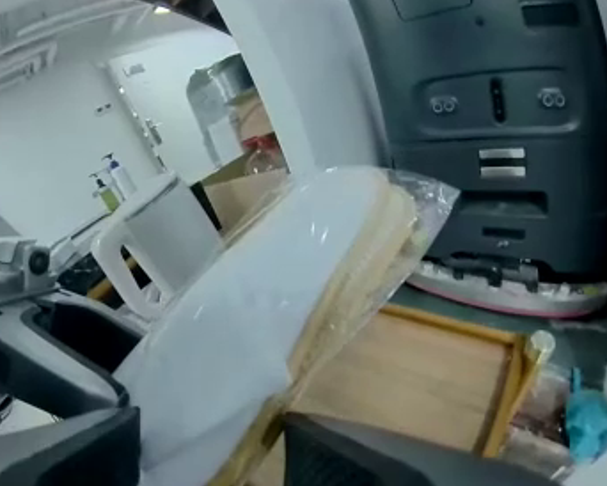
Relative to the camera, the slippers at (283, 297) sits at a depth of 4.0 inches.
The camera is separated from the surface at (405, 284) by 35.2 inches.
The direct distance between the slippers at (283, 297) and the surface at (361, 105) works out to 37.1 inches.
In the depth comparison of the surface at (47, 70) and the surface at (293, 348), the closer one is the surface at (293, 348).
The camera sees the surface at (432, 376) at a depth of 10.7 inches.
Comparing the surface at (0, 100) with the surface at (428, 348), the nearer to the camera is the surface at (428, 348).
